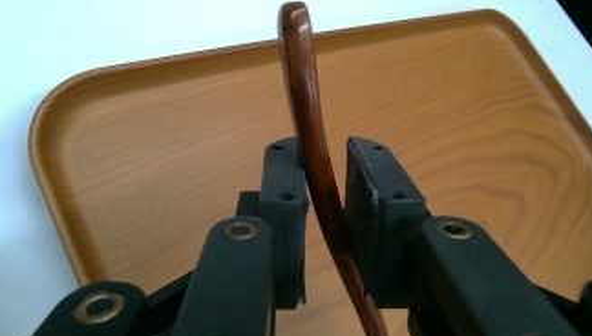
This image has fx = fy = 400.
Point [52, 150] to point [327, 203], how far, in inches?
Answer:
4.2 in.
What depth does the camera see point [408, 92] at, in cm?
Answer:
25.5 cm.
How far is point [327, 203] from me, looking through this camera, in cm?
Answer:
9.5 cm.
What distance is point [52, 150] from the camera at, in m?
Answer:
0.142 m.
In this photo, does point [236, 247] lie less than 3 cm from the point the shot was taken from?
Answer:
No.
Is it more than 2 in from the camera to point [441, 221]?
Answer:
Yes.
